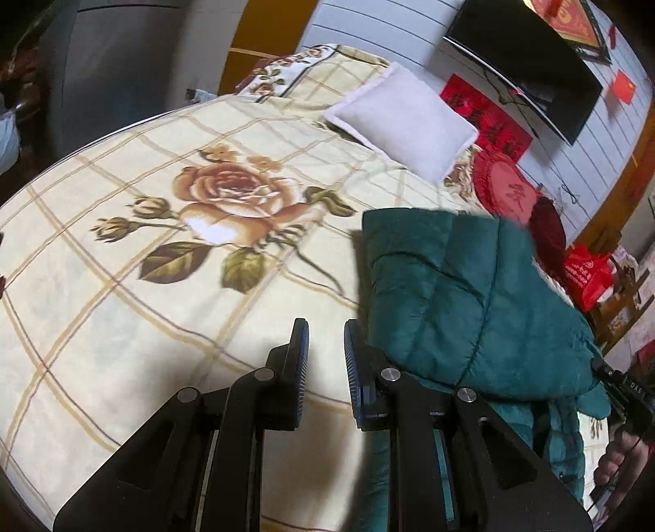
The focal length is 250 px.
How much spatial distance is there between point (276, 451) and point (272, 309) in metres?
0.11

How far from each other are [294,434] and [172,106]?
5.376 feet

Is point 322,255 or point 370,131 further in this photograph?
point 370,131

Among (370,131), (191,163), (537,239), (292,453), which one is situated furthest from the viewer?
(537,239)

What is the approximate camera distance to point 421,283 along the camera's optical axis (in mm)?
166

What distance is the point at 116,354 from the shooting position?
4.72 inches

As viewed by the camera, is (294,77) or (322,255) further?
(294,77)

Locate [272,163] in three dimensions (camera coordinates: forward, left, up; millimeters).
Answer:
(355, 77, 158)

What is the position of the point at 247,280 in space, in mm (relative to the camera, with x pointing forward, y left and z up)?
(204, 64, -10)

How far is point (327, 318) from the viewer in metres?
0.21

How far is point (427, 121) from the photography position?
0.61 m

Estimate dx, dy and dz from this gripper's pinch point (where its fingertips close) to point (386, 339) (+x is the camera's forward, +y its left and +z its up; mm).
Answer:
(29, -42, -12)

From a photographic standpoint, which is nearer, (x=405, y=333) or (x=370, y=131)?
(x=405, y=333)

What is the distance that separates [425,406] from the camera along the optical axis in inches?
2.40

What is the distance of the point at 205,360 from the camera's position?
148 mm

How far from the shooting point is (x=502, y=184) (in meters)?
0.84

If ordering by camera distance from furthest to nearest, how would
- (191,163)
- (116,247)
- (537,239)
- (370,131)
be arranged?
(537,239)
(370,131)
(191,163)
(116,247)

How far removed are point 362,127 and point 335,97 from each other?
183 mm

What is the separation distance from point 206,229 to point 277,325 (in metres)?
0.12

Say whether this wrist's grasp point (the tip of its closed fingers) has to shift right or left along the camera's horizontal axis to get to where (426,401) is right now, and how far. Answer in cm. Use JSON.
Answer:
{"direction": "right", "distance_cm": 3.1}

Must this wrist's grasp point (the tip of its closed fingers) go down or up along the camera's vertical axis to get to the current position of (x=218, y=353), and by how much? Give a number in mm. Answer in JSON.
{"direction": "down", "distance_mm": 23}

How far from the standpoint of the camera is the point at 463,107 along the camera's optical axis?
793 mm

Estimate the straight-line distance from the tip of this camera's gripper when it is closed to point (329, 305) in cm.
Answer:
9.1

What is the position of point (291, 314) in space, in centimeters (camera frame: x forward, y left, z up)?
(20.0, 2.6, -3.7)

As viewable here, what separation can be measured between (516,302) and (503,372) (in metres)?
0.05

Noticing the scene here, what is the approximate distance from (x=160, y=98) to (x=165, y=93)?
1.94 inches

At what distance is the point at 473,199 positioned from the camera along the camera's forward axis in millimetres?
875
